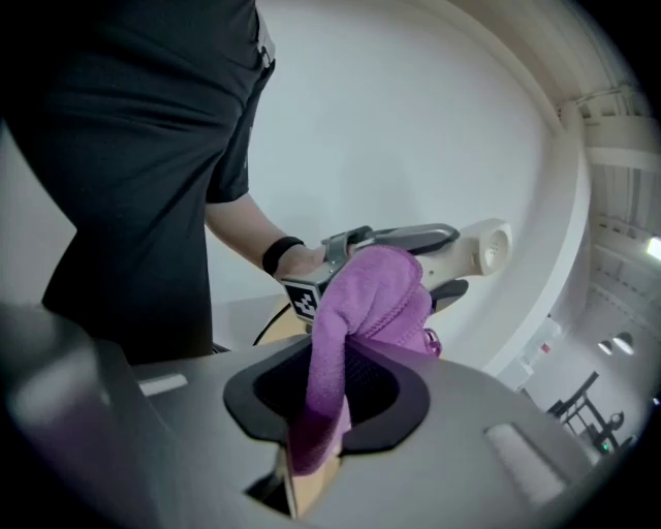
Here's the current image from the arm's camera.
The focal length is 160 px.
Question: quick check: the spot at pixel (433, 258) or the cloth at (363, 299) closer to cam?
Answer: the cloth at (363, 299)

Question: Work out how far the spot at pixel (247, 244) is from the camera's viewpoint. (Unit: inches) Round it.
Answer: 10 in

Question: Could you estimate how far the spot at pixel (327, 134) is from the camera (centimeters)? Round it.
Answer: 49 cm

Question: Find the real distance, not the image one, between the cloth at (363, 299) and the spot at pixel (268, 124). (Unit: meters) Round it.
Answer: 0.72 m

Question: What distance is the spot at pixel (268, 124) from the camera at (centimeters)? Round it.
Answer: 47 cm

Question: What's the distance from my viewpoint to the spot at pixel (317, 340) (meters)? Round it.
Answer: 0.09 m

